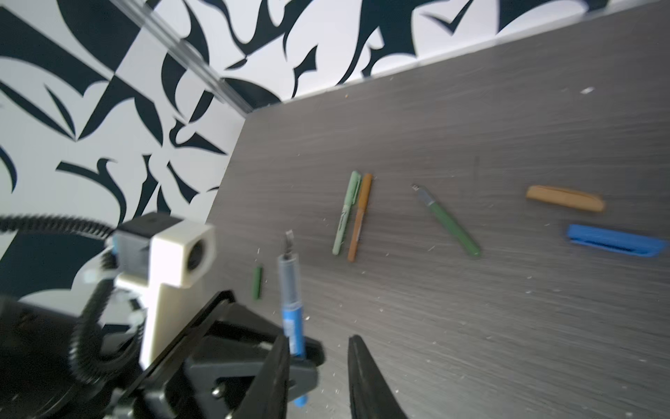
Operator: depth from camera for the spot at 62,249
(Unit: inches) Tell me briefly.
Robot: 18.9 inches, roughly.
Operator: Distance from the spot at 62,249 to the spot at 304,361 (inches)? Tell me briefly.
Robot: approx 24.2 inches
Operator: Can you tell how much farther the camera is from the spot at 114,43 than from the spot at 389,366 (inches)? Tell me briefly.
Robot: 9.2 inches farther.
